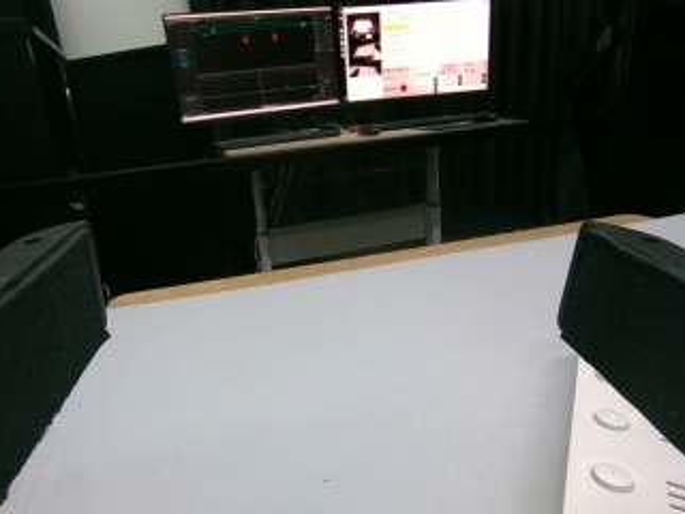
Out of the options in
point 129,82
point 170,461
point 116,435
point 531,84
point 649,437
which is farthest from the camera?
point 531,84

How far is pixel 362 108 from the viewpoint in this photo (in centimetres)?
202.4

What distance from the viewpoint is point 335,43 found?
1893 millimetres

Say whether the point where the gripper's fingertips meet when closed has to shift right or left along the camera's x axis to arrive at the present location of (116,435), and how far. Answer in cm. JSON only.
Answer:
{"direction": "left", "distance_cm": 14.7}

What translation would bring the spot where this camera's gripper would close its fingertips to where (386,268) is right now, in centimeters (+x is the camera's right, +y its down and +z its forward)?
(5.3, 1.2, 46.4)

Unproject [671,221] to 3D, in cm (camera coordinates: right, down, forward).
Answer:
(44.2, -4.8, 67.0)

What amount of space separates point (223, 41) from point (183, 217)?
785 millimetres

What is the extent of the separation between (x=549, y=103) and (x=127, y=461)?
298.3 centimetres

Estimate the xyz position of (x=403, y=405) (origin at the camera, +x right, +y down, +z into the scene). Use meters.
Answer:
(0.039, 0.098, 0.311)

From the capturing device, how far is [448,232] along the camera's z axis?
108.71 inches

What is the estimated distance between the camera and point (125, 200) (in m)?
2.027

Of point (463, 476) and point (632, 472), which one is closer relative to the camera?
point (632, 472)

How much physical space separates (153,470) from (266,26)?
182.8 centimetres

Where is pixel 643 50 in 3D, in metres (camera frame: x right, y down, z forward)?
(0.802, -0.555, 1.324)

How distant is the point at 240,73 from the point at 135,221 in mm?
830

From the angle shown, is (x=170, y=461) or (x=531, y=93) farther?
(x=531, y=93)

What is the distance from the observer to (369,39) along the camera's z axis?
75.44 inches

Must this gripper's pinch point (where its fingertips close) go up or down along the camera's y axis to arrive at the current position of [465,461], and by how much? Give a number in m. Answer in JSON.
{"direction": "down", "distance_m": 0.110}

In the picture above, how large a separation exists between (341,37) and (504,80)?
3.945 feet

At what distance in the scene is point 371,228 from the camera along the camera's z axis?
7.159 feet

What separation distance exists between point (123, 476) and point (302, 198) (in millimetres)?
2246

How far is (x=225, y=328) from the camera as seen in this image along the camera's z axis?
44.0 centimetres

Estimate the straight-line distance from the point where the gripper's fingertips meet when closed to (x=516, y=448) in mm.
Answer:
212

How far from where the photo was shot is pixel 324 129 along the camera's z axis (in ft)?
6.239

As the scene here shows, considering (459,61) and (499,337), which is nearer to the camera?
(499,337)

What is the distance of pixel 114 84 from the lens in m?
1.987

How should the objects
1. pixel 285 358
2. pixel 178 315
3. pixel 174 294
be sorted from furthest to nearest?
pixel 174 294 → pixel 178 315 → pixel 285 358
